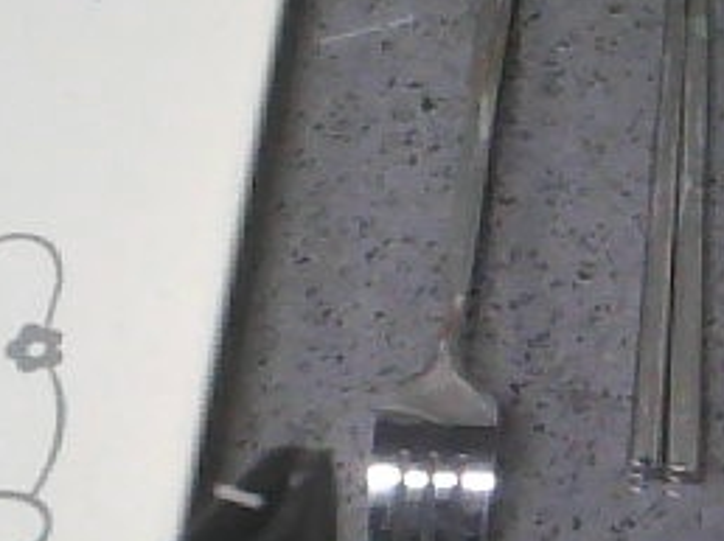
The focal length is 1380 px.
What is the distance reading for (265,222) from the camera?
0.314m

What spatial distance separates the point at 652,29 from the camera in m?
0.326

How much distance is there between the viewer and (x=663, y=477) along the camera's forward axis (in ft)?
0.901

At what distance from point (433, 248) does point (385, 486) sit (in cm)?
5.5

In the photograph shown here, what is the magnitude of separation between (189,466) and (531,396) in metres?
0.069

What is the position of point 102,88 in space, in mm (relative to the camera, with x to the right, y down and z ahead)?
(-61, -43, 336)

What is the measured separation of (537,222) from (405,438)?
0.057 metres

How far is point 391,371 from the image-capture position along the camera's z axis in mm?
293

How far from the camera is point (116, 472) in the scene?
0.949ft

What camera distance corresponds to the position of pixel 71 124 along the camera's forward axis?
33.2cm

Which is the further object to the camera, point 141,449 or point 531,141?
point 531,141

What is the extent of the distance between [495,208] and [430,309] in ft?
0.093

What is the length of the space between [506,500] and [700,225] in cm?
7.4

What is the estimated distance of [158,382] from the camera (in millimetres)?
297

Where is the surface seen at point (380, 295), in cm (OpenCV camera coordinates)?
(0.4, 0.5, 30.1)

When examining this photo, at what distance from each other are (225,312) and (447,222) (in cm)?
5.2

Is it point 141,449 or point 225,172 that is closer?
point 141,449

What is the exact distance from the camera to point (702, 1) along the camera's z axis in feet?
1.063

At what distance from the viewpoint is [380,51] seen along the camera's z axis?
1.093 ft

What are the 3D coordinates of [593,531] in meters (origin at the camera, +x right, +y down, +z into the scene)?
(0.045, 0.051, 0.271)
